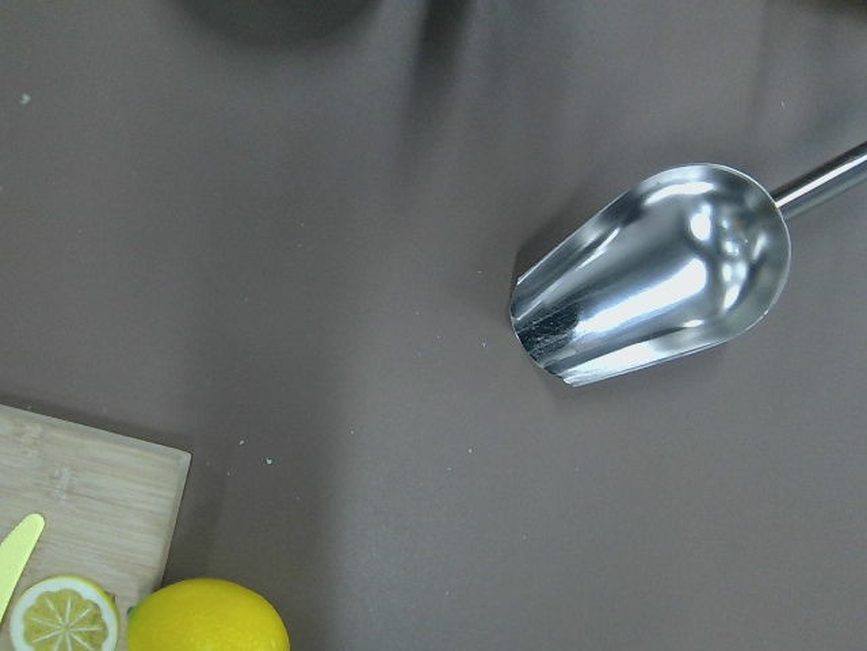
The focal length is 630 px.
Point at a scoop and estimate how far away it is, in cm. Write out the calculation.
Location: (650, 280)
Opposite edges: (667, 169), (724, 340)
Apparent size = sqrt((724 - 667)^2 + (340 - 169)^2) = 180 px
Physical size: about 9.9 cm
Depth = focal length * physical size / apparent size = 630 * 9.9 / 180 = 34.6 cm
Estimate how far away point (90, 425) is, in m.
0.363
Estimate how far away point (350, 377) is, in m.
0.367
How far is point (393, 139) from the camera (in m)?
0.360
